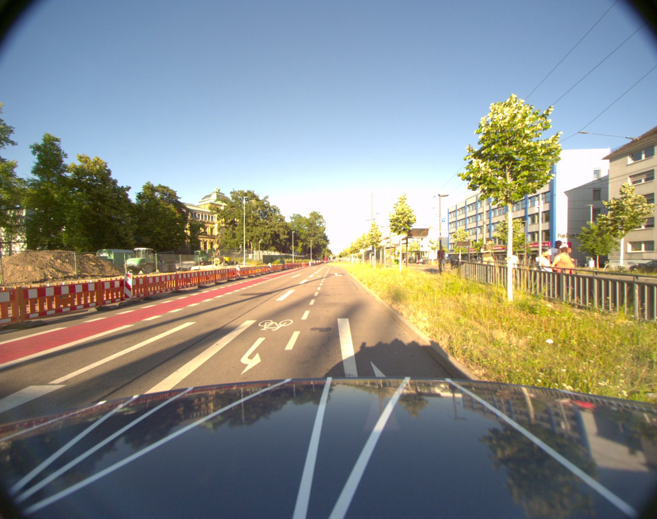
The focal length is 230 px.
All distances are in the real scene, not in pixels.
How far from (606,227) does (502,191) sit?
60.6ft

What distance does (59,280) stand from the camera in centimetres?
1491

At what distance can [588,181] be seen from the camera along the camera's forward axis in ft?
126

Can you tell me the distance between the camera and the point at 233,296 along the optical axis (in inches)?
444

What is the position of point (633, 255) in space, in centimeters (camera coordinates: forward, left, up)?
(2851, -3747, 84)

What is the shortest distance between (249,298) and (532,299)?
999 centimetres

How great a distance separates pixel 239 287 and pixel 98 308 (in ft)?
24.2

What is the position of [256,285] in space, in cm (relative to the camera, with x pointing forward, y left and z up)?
(1582, 500, -163)

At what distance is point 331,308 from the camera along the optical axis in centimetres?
781

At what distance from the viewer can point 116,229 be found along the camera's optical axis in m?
37.0

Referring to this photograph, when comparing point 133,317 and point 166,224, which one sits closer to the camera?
point 133,317

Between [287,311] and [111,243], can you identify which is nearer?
[287,311]

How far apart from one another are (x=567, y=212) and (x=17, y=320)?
195 ft

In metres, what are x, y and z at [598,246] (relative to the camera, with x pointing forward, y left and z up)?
(27.94, -32.48, 1.83)

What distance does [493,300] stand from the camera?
21.1 feet

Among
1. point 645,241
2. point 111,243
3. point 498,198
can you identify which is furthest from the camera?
point 111,243

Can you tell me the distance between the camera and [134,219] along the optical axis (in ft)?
130

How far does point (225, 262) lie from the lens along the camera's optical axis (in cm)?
3701

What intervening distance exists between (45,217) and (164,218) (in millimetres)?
14789

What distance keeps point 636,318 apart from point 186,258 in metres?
58.7

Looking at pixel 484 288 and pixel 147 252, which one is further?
pixel 147 252

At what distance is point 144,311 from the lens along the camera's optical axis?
864 cm

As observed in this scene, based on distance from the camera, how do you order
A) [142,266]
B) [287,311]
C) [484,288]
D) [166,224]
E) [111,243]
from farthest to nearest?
[166,224] → [111,243] → [142,266] → [484,288] → [287,311]
